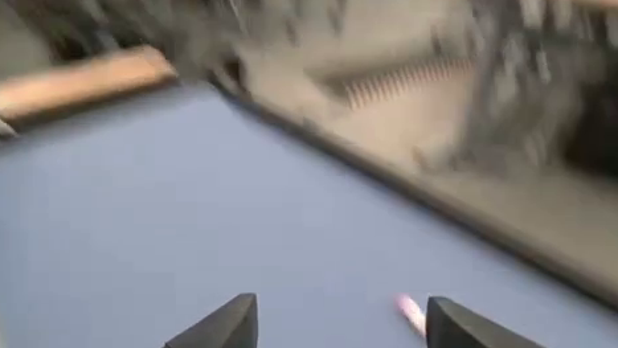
Q: How far away along the pointing direction is the thin pink-and-white candy stick at (406, 306) from the gripper fingertips?
A: In the gripper's forward direction, the gap from the tips to the thin pink-and-white candy stick at (406, 306) measures 229 mm.
Q: Need the left-right offset of the thin pink-and-white candy stick at (406, 306) wrt the fingertips.
A: The left/right displacement of the thin pink-and-white candy stick at (406, 306) relative to the tool tip is 76 mm right.
